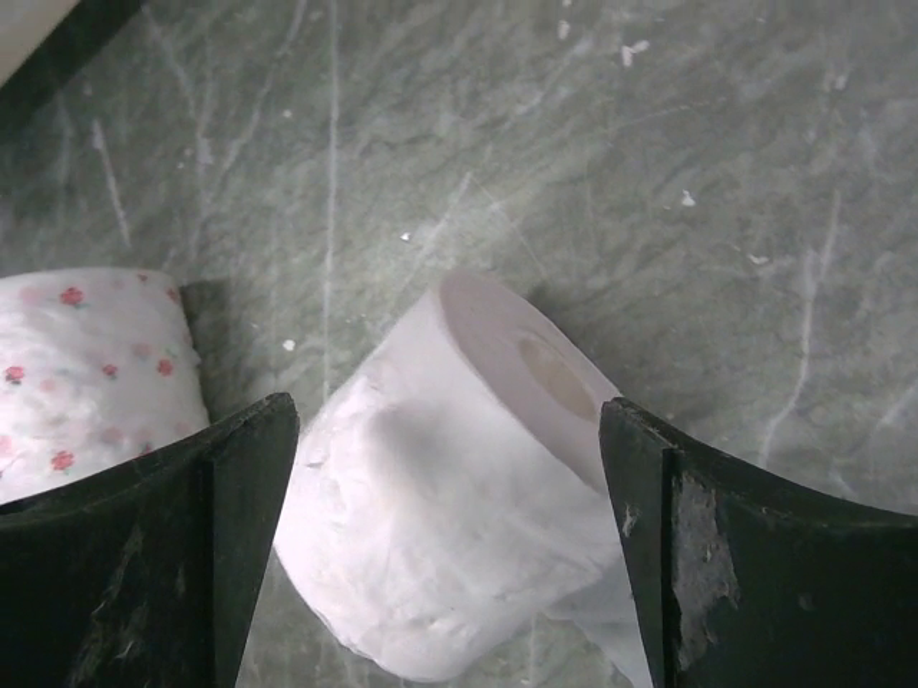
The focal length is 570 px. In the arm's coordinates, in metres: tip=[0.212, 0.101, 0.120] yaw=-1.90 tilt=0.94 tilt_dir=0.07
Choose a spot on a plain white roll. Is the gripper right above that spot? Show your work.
Plain white roll: at (459, 488)
Going straight down, the gripper lands at: (472, 399)
Error right in the picture ~ -0.003 m
Error up in the picture ~ -0.025 m
Picture right, in the arm's axes = (cos(yaw), sin(yaw)) = (cos(-1.90), sin(-1.90)) = (-0.323, -0.946)
Picture up, in the arm's axes = (-sin(yaw), cos(yaw)) = (0.946, -0.323)
Move = error right * picture right + error up * picture up = -0.003 * (-0.323, -0.946) + (-0.025) * (0.946, -0.323) = (-0.023, 0.011) m
New position = tip + move = (0.212, 0.101) + (-0.023, 0.011) = (0.189, 0.112) m
Distance to move = sqrt((-0.023)**2 + 0.011**2) = 0.025 m
Lined up (within 0.02 m)? 0.025 >= 0.02, so no
